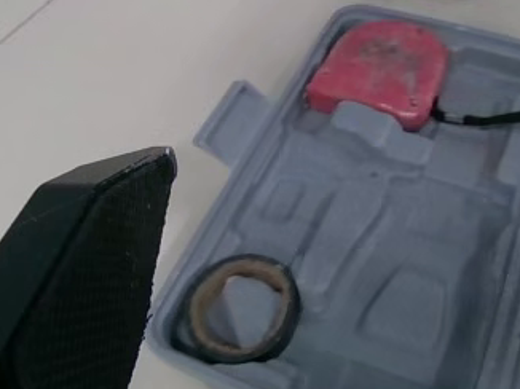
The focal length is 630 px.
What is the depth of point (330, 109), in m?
0.30
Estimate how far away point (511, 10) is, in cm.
35.9
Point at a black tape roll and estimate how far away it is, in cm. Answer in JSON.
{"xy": [204, 345], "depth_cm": 22.5}
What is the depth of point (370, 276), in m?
0.25
